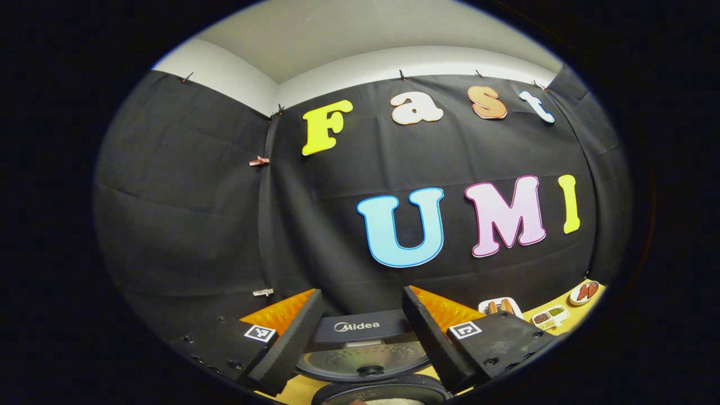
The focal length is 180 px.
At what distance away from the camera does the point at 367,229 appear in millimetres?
656

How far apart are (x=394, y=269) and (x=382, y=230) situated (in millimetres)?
162

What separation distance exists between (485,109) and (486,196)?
0.461 metres

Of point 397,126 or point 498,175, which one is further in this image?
point 397,126

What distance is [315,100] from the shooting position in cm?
94.2

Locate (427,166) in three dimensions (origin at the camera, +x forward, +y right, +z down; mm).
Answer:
(627, 252, -173)

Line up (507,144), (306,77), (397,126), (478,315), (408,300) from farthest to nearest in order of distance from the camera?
(306,77)
(397,126)
(507,144)
(408,300)
(478,315)

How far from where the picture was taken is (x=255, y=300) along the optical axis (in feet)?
1.926

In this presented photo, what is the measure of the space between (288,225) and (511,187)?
3.091 ft

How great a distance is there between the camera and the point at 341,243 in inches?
26.74

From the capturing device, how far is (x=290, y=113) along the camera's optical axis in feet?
3.268

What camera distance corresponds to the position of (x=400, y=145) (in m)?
0.683

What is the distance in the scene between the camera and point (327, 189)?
755 millimetres

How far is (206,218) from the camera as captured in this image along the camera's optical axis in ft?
1.699

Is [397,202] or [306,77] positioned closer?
[397,202]

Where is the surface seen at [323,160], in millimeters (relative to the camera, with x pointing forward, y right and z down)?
(799, -173, -247)

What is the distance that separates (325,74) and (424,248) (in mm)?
1443

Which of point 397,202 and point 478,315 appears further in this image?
point 397,202

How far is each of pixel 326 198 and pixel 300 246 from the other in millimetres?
262

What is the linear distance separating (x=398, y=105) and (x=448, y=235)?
0.685 m

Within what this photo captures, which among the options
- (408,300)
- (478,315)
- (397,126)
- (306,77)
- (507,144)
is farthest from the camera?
(306,77)

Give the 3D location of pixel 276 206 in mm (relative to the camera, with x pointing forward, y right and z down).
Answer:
(809, -408, 0)

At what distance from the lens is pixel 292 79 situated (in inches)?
45.38
